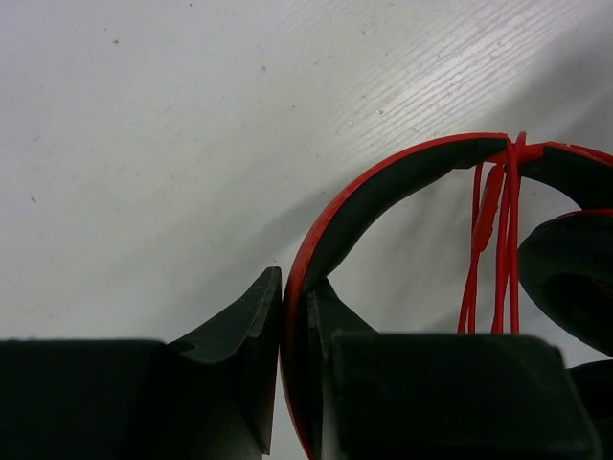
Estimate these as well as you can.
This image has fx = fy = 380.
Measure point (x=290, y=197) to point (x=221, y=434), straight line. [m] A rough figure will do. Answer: 0.21m
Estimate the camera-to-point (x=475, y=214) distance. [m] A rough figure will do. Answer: 0.25m
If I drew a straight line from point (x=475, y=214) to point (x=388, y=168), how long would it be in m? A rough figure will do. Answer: 0.14m
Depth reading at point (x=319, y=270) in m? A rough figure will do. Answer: 0.12m
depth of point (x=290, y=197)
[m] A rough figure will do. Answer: 0.26m
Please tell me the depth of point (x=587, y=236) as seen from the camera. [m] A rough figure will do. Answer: 0.15m
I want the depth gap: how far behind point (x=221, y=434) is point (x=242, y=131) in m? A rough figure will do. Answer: 0.19m
